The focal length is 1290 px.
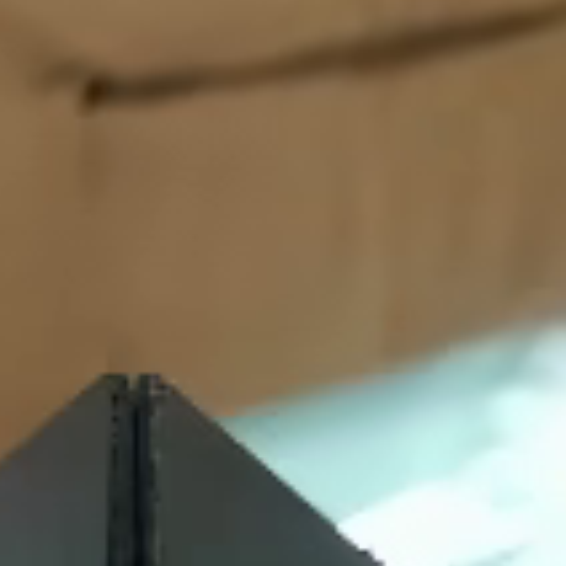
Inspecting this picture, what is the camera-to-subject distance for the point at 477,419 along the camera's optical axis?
371 mm

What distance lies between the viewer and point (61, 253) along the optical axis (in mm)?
297

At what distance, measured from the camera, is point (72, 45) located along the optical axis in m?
0.29

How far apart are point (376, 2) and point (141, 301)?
9.8cm

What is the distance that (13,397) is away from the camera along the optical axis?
0.30m

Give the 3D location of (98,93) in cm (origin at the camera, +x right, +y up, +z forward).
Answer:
(-4.3, 4.4, 29.4)

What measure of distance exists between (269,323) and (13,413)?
0.07 metres

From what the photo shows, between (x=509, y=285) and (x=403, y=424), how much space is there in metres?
0.05

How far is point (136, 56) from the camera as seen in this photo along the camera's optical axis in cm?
29.8

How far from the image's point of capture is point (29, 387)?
0.30m

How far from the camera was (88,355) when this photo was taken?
11.97 inches

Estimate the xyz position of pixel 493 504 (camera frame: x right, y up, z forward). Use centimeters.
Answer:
(6.0, -6.3, 37.8)

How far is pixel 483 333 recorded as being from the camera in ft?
1.20

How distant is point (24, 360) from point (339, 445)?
0.308 ft

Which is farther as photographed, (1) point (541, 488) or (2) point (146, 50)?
(1) point (541, 488)

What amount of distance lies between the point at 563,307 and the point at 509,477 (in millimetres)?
52

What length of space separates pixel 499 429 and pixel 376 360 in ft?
0.16

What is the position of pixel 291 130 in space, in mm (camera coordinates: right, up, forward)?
(2, 38, 324)

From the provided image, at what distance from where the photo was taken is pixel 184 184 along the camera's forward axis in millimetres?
310
